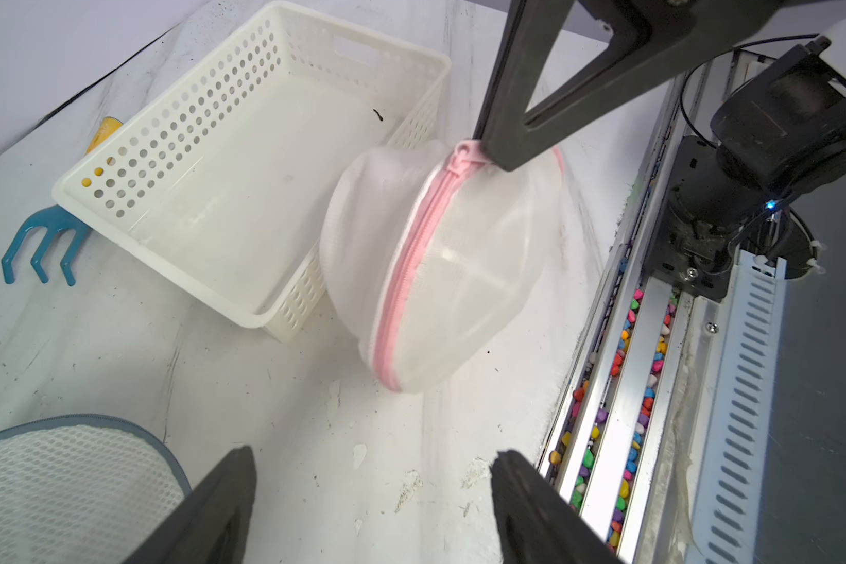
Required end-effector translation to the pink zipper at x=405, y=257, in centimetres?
1.1 cm to the right, 3.0 cm up and 6.5 cm forward to reach the pink zipper at x=405, y=257.

